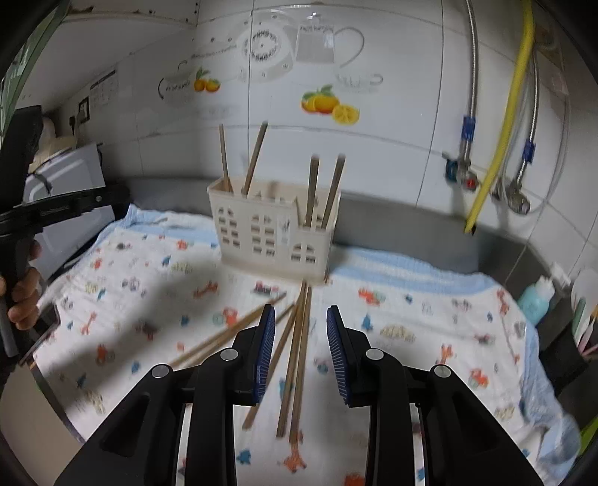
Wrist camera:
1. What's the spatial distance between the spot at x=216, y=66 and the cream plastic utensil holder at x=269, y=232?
0.345 m
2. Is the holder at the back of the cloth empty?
No, there are sticks standing in it.
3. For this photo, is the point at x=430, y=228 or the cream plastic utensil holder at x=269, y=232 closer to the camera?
the cream plastic utensil holder
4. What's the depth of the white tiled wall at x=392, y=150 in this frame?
0.343 m
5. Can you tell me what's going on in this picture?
Black gripper jaws reach toward wooden chopsticks lying on a patterned cloth, in front of a cream plastic holder with more sticks standing in it, against a white tiled wall.
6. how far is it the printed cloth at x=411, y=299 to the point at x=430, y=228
0.141 m
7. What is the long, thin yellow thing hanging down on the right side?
A yellow hose.
